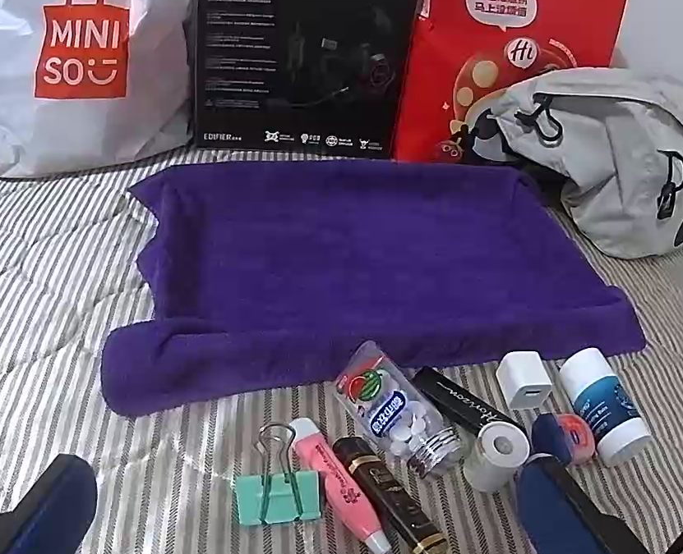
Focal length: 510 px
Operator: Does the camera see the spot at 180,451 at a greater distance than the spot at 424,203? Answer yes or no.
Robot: No.
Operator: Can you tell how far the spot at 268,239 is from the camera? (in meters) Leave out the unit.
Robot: 0.398
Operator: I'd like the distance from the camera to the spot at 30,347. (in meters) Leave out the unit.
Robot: 0.289
